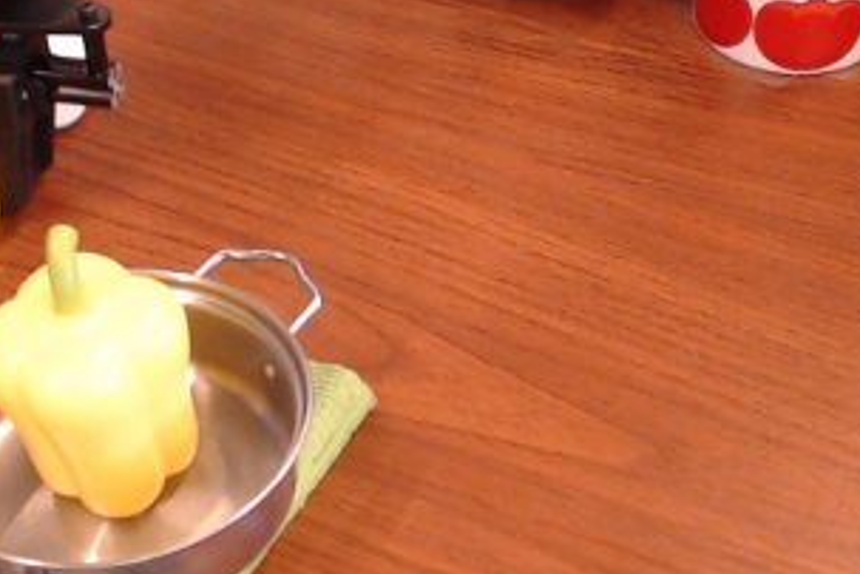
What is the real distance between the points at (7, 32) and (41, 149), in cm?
5.5
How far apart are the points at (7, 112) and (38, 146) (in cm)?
3.5
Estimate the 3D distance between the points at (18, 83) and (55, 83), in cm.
1.2
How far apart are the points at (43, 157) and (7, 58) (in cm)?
4.7
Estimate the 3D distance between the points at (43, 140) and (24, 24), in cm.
5.6
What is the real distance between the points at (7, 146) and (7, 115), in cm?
1.1
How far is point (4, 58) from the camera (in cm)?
49.1
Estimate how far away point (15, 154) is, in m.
0.502
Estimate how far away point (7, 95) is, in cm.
48.8
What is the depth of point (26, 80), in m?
0.489
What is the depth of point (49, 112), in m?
0.520
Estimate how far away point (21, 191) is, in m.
0.512
